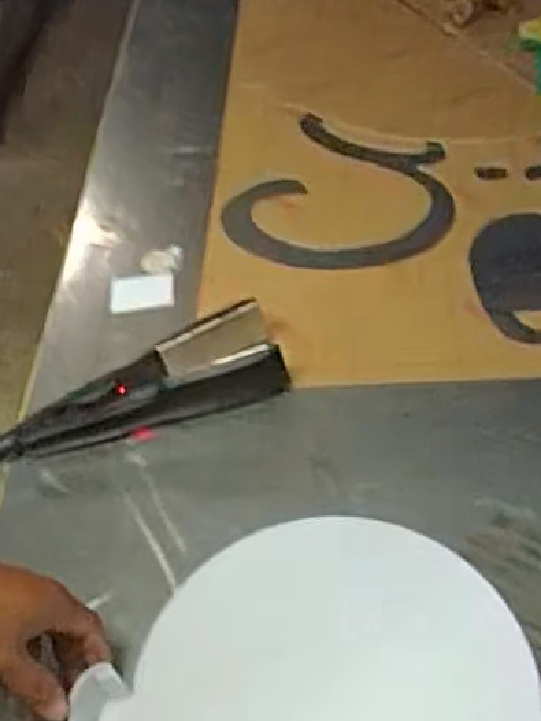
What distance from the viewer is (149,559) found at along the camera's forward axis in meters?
0.653

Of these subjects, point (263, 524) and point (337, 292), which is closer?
point (263, 524)

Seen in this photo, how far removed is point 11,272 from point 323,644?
182.4cm

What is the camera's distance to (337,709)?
0.557m

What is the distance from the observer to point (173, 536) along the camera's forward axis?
66.3 centimetres

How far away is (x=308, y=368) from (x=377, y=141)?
1.333ft

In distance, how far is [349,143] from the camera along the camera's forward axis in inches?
41.85

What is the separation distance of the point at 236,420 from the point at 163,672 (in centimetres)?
24.1

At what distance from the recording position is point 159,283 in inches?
35.09

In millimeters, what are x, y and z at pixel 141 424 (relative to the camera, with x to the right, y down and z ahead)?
(-117, 58, 741)

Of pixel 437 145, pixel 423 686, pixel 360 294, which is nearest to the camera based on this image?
pixel 423 686

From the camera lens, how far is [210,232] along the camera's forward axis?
0.902 meters

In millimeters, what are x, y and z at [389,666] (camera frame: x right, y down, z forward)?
(86, 221, 572)

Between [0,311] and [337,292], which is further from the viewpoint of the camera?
[0,311]

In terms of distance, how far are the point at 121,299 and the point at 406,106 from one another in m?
0.582

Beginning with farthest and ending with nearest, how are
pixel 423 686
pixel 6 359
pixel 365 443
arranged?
pixel 6 359
pixel 365 443
pixel 423 686

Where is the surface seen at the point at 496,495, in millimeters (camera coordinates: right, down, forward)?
(186, 111, 656)

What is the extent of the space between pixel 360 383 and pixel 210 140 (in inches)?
18.59

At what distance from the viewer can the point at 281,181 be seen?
99.1 centimetres

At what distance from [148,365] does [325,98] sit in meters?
0.641

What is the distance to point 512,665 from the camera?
0.556 m

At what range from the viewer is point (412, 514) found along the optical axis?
2.139ft

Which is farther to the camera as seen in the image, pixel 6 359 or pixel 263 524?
pixel 6 359
